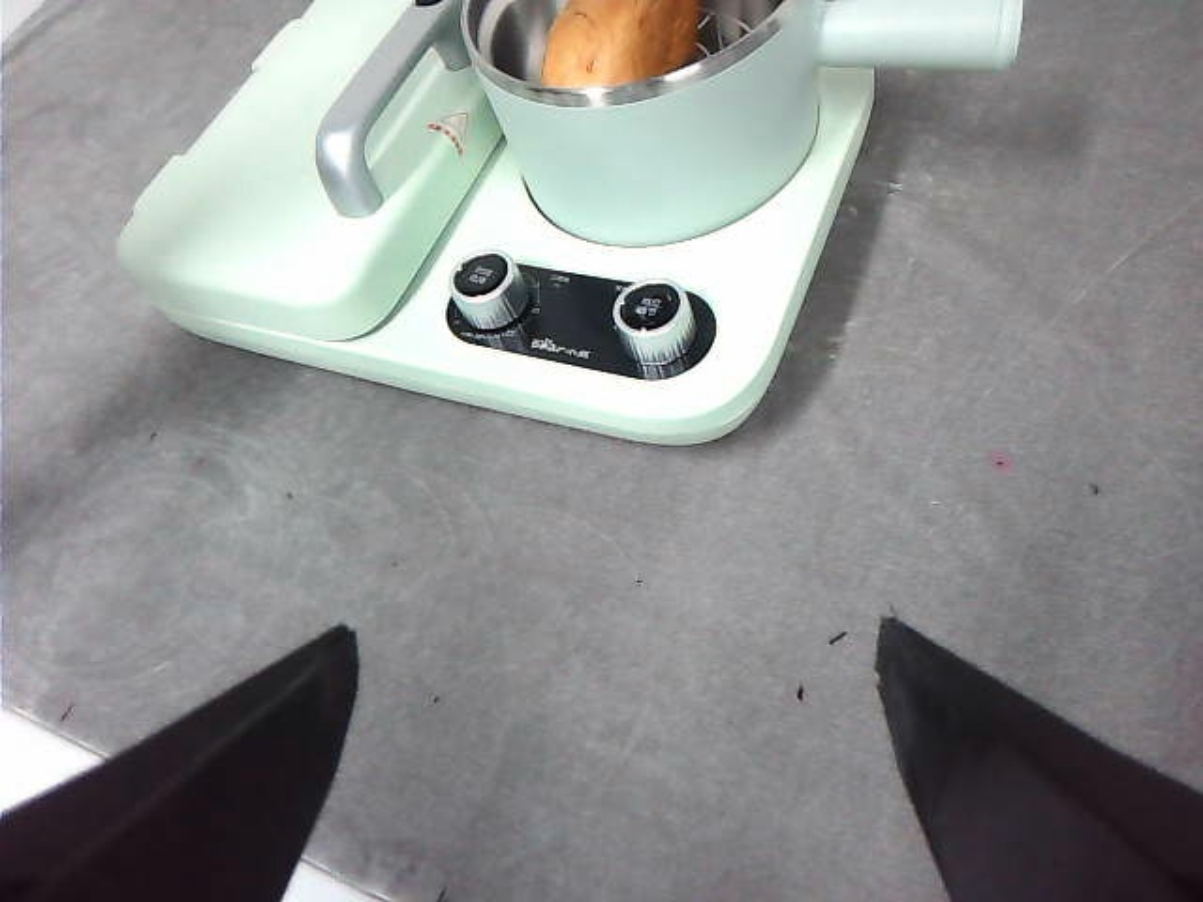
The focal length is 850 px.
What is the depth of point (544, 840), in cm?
32.7
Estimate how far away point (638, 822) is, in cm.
32.2
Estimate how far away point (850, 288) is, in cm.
42.9
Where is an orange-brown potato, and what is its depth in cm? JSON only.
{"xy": [604, 42], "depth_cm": 35.9}
